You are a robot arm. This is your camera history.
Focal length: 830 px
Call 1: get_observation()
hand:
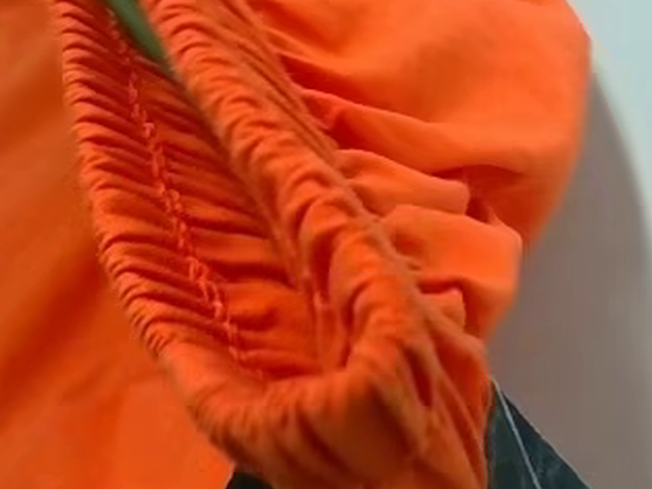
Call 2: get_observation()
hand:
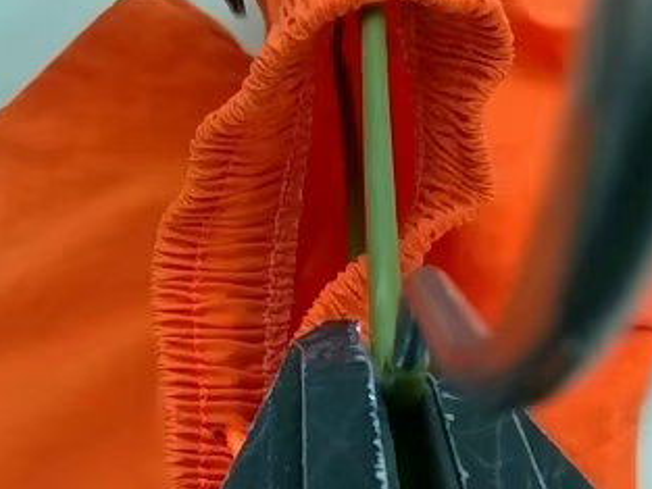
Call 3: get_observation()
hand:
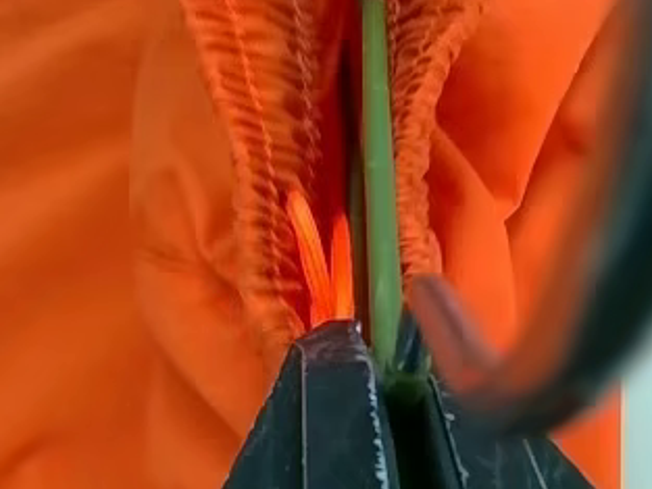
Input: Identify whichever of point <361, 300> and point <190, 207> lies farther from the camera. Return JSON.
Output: {"estimate": "point <190, 207>"}
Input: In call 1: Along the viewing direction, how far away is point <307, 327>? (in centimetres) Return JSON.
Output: {"estimate_cm": 6.6}
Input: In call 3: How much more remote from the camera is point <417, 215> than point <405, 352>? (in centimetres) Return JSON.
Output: {"estimate_cm": 2.4}
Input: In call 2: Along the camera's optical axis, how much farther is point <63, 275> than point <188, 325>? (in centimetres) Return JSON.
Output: {"estimate_cm": 8.4}
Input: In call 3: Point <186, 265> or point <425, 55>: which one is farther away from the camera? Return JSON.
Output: {"estimate": "point <186, 265>"}
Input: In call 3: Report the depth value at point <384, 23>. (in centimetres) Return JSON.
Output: {"estimate_cm": 12.2}
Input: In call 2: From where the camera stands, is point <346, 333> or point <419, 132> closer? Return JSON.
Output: {"estimate": "point <346, 333>"}
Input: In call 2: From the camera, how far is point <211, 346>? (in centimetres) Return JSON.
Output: {"estimate_cm": 13.1}
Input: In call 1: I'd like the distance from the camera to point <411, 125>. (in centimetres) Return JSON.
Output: {"estimate_cm": 11.2}
